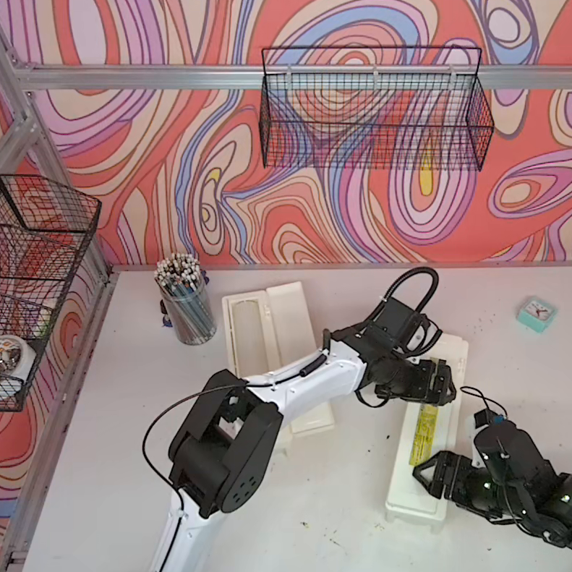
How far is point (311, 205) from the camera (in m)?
1.140
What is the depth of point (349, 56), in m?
0.915
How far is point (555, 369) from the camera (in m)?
1.061
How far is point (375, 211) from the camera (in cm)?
116.1
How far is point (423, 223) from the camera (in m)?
1.187
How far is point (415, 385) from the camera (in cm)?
84.1
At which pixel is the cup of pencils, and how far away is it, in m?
(181, 280), 0.955 m
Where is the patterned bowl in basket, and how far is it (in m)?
(1, 364), 0.719 m
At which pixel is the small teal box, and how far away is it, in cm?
(536, 314), 111.2 cm
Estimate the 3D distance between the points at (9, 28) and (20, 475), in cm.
75.8
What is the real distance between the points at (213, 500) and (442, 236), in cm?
85.4
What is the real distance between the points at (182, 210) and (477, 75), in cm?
64.8
